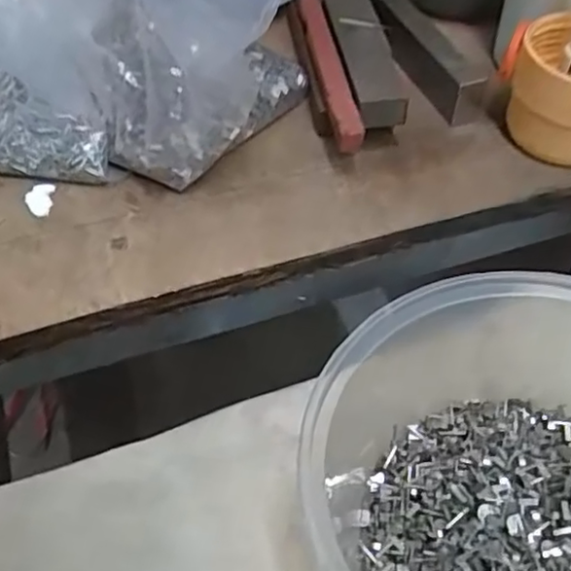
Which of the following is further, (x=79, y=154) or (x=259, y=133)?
(x=259, y=133)

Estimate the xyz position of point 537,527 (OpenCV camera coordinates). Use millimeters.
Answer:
(82, 79, 206)

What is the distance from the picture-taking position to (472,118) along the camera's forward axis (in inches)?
13.34

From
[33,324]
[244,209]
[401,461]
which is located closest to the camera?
[401,461]

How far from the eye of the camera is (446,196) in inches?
12.09

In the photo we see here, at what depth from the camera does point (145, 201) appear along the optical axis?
31.1cm

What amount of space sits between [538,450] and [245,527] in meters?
0.108

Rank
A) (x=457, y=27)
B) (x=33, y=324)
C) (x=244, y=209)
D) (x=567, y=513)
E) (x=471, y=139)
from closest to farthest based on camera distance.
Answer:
(x=567, y=513), (x=33, y=324), (x=244, y=209), (x=471, y=139), (x=457, y=27)

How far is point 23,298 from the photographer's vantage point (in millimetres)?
274

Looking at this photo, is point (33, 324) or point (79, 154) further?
point (79, 154)

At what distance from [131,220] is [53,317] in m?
0.059

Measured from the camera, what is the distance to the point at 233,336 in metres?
0.414

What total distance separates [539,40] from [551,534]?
23.3 centimetres

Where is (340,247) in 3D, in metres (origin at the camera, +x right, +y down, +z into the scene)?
(0.025, -0.017, 0.290)

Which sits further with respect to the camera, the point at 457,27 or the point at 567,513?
the point at 457,27

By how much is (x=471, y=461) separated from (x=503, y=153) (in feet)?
0.572

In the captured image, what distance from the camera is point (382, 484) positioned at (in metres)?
0.231

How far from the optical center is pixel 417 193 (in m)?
0.309

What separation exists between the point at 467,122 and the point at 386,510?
0.208 m

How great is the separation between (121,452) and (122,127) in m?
0.147

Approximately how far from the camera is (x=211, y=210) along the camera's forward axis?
0.996ft

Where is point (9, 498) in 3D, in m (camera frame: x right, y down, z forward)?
(-0.106, 0.082, 0.253)

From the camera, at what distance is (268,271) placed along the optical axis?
0.937 ft
